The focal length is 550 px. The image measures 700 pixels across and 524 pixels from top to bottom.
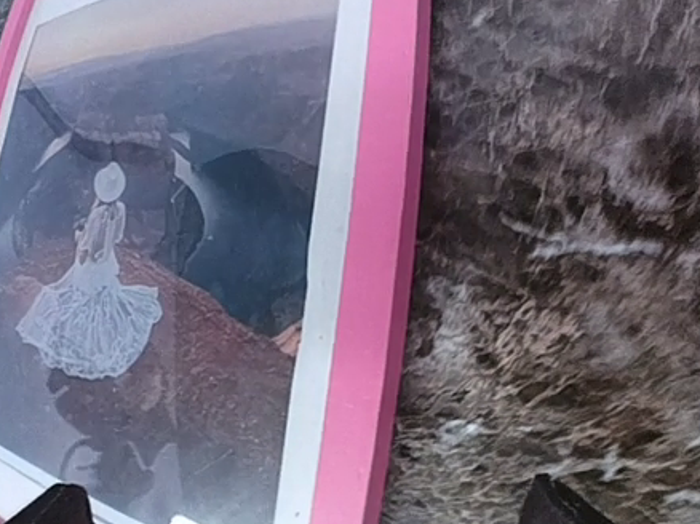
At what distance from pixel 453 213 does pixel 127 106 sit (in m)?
0.19

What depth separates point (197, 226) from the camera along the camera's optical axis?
0.24 meters

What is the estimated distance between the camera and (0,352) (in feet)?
0.96

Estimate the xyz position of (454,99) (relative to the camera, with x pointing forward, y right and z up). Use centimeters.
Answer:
(21.1, 4.3, 6.4)

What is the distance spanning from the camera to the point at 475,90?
0.21m

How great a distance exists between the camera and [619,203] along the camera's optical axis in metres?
0.18

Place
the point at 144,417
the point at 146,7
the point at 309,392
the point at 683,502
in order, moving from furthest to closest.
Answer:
1. the point at 146,7
2. the point at 144,417
3. the point at 309,392
4. the point at 683,502

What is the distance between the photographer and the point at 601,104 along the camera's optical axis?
187mm

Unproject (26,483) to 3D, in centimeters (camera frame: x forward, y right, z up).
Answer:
(26.8, -19.0, -13.5)

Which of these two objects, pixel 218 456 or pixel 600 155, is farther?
pixel 218 456

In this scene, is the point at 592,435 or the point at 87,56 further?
the point at 87,56

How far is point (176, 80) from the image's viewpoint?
10.33 inches

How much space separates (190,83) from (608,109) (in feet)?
0.64

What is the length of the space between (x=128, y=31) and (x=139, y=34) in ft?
0.04

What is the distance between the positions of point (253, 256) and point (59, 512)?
0.506 feet

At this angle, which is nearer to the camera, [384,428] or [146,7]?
[384,428]

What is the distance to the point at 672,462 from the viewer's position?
159 mm

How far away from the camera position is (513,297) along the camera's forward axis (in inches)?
7.52

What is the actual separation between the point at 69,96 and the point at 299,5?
0.539 feet

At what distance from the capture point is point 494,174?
0.20 metres

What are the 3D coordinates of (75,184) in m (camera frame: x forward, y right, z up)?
(0.282, -0.156, 0.044)

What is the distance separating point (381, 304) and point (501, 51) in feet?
0.37

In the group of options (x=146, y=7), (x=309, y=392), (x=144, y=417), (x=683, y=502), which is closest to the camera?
(x=683, y=502)
